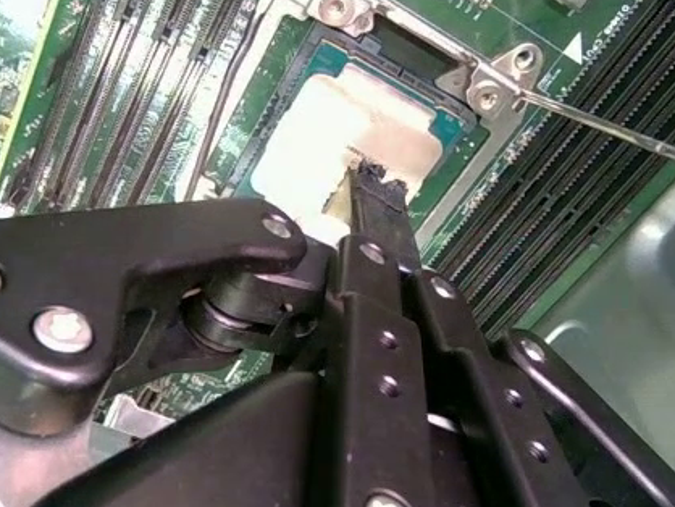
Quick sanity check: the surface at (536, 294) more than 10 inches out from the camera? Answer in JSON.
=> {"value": false}
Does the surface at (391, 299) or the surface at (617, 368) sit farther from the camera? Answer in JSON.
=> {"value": "surface at (617, 368)"}
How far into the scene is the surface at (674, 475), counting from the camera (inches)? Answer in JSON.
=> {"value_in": 4.1}
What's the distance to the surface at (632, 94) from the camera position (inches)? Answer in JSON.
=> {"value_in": 6.8}
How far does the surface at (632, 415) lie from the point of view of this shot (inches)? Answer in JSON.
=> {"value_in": 6.9}
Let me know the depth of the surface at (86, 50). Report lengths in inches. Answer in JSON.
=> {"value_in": 6.3}
